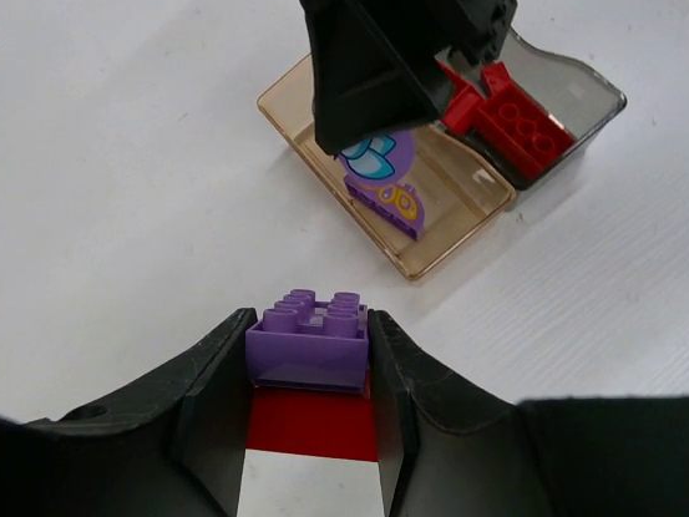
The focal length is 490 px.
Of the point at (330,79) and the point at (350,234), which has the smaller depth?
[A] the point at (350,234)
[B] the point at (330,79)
[B] the point at (330,79)

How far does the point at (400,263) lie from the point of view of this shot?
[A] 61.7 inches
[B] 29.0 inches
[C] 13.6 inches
[C] 13.6 inches

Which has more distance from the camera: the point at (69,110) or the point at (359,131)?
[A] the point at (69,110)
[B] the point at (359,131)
[A] the point at (69,110)

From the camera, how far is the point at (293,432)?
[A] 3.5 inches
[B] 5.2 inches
[B] 5.2 inches

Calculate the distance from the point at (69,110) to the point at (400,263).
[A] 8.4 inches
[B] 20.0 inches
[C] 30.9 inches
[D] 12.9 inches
[D] 12.9 inches

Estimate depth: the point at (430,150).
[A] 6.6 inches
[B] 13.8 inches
[B] 13.8 inches

